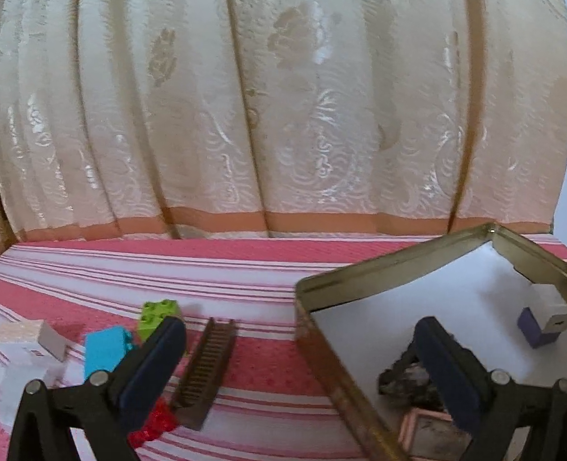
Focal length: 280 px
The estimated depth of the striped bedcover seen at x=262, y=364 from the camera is 19.3 centimetres.
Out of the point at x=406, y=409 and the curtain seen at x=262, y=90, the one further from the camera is the curtain seen at x=262, y=90.
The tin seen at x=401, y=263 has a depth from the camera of 24.2 centimetres.
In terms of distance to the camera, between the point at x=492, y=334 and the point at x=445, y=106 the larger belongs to the point at x=445, y=106.
